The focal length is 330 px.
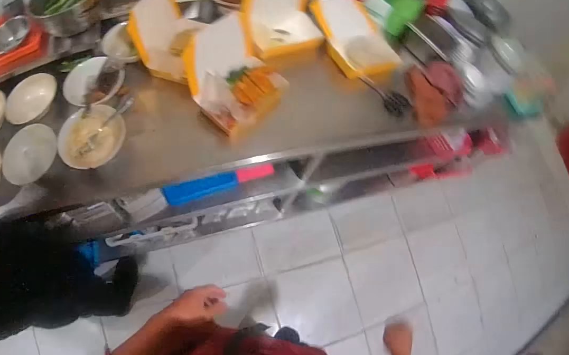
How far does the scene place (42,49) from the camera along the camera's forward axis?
63.0 centimetres

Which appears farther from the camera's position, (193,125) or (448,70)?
(448,70)

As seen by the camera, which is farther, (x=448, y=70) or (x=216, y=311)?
(x=448, y=70)

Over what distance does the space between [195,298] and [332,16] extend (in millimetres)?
838

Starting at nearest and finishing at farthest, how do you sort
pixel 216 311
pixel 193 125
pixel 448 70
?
pixel 216 311, pixel 193 125, pixel 448 70

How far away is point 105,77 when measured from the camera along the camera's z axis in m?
0.681

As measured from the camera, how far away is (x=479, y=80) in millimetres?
937

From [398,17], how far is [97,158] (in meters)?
0.959

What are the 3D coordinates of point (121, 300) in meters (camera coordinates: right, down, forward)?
(-0.696, 0.519, 1.197)

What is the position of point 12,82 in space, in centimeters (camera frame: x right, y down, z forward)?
(-69.0, -27.2, 59.8)

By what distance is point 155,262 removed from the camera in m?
1.336

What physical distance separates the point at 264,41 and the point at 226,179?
0.431m

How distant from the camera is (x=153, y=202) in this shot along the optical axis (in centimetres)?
92.0

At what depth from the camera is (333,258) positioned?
5.037 feet

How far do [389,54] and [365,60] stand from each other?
0.110 metres

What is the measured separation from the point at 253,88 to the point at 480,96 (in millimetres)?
785

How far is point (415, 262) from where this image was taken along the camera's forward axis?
5.327ft

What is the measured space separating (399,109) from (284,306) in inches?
39.42

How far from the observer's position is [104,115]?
63.3 centimetres

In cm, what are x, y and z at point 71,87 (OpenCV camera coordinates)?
(-50.6, -23.3, 64.5)

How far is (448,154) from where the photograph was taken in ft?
4.146

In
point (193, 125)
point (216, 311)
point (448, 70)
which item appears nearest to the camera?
point (216, 311)
